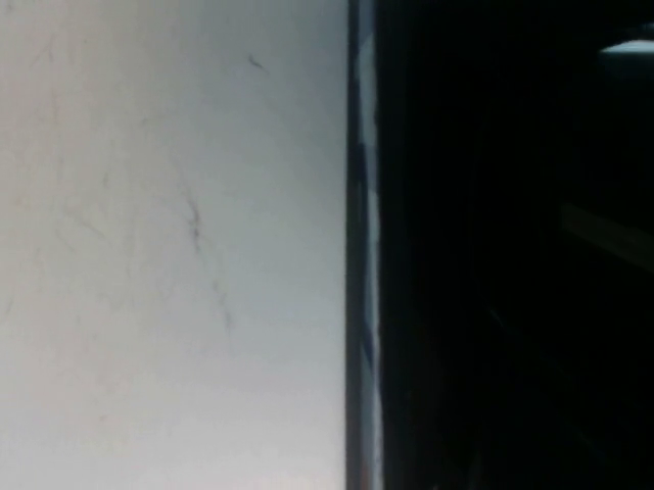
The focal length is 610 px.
Using depth, how far is the point at (242, 344) from the point at (57, 35)?
Options: 71mm | 34mm
71mm

I'd like the distance from the camera to the point at (22, 156).
Options: 123mm | 176mm
123mm

What's the depth to the point at (235, 117)?
Options: 122mm | 75mm
122mm

Are the camera and the point at (91, 203) separated by more than 97mm?
Options: No | Yes
Yes

Find the real distance, not the image one, between the point at (235, 117) and the point at (91, 203).
Options: 7mm | 34mm | 20mm | 12mm
34mm

